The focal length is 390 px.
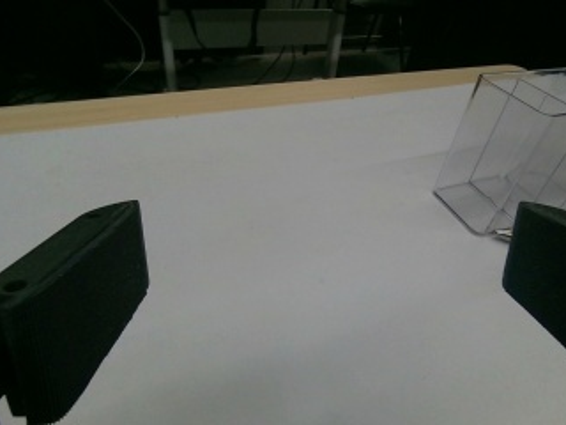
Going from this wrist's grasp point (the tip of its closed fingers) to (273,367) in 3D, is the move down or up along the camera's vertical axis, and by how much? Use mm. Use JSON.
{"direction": "down", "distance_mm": 79}

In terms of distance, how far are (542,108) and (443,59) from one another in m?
1.268

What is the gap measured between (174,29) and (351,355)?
5.322 feet

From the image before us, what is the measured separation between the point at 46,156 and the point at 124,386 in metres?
0.219

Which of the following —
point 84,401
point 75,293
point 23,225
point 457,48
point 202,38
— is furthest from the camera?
point 202,38

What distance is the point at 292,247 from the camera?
10.48 inches

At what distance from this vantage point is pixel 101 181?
0.997 feet

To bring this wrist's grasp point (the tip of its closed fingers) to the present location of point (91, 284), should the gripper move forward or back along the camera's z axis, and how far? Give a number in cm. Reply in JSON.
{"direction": "back", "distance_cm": 4.0}

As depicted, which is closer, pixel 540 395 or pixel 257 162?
pixel 540 395

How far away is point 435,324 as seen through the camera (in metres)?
0.227

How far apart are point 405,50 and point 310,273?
1907 mm

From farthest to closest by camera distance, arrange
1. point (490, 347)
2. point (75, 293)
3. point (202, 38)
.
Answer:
point (202, 38)
point (490, 347)
point (75, 293)

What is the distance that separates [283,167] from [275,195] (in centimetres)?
4.0

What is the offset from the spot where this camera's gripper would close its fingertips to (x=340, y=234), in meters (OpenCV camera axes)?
(0.027, 0.014, 0.167)

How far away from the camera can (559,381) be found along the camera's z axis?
0.204 metres

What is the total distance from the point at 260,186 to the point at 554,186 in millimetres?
224

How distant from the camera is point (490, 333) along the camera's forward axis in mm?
224

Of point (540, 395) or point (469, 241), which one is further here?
point (469, 241)

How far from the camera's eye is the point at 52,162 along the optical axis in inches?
12.50

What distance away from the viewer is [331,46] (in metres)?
1.763

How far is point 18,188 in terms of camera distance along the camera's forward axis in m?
0.291

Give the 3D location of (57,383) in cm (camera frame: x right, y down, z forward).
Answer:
(-3.6, 2.7, 6.3)

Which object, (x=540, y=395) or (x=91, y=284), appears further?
(x=540, y=395)

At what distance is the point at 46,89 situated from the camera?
1.648 m

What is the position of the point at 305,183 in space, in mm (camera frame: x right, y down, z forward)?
(19, -24, 320)

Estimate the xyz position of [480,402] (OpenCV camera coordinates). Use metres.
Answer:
(0.102, 0.099, 0.193)

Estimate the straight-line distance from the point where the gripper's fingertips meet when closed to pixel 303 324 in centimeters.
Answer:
12.7
